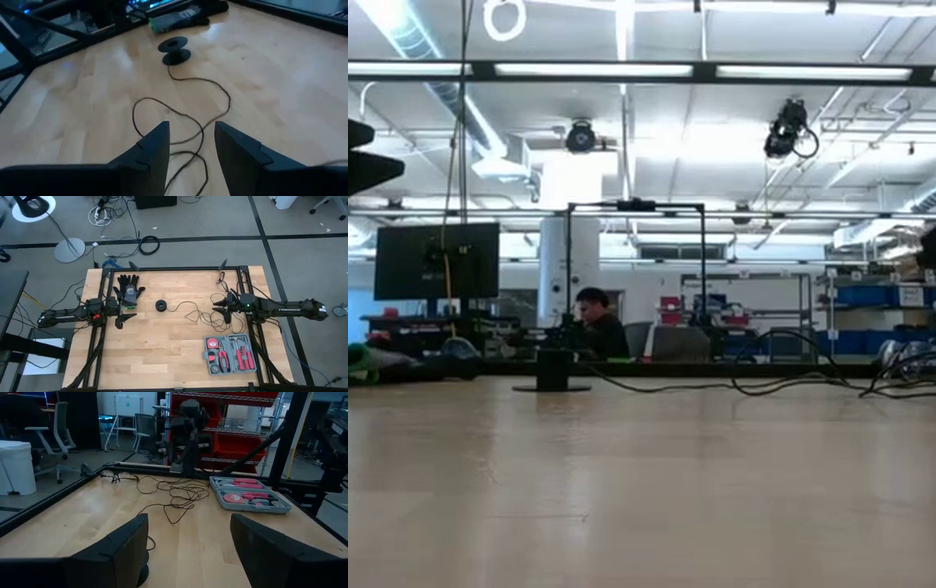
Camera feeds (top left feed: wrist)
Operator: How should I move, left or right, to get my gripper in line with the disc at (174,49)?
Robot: left
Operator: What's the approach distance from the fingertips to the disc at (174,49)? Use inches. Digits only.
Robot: 11.1
